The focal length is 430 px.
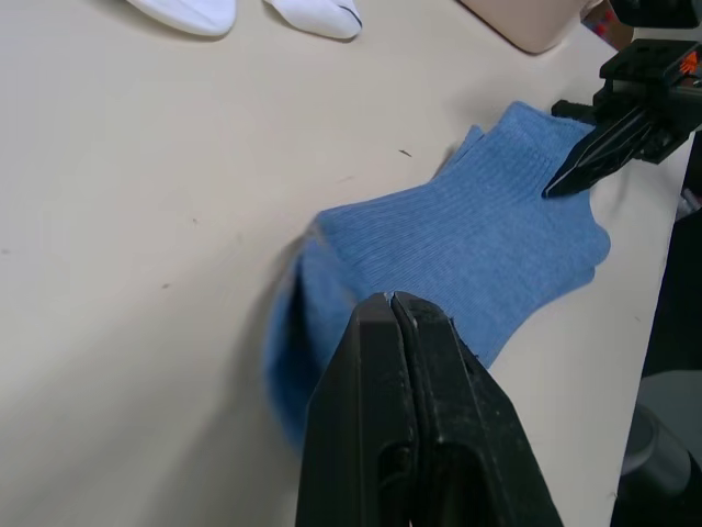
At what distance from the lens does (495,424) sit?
0.198 ft

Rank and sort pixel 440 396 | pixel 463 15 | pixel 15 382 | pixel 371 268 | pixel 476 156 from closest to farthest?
1. pixel 440 396
2. pixel 15 382
3. pixel 371 268
4. pixel 476 156
5. pixel 463 15

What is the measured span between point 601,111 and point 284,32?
0.641 ft

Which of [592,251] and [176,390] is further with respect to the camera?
[592,251]

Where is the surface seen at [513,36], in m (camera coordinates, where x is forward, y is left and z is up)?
(0.413, -0.157, 0.213)

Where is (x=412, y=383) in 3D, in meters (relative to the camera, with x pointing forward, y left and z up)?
(0.065, -0.010, -0.019)

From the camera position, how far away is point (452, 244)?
19.4 cm

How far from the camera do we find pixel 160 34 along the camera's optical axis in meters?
0.218

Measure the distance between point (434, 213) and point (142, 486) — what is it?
0.151m

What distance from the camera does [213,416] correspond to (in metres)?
0.125

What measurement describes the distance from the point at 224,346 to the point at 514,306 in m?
0.125

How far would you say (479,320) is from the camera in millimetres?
179

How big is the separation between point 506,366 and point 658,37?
0.210 m

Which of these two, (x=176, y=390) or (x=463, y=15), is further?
(x=463, y=15)

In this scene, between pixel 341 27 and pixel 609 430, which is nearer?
pixel 609 430

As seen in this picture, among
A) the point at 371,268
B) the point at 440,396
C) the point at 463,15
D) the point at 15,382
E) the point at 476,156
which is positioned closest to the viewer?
the point at 440,396

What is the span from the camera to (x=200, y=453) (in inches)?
4.67

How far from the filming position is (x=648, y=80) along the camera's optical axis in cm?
22.5

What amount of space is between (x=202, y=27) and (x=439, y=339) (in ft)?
0.738

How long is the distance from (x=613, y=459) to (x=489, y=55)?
333mm

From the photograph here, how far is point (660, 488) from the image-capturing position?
31.4cm

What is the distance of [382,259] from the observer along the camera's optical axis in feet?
0.564

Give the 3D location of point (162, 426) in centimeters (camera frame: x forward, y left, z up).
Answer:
(11.9, 5.1, -4.6)
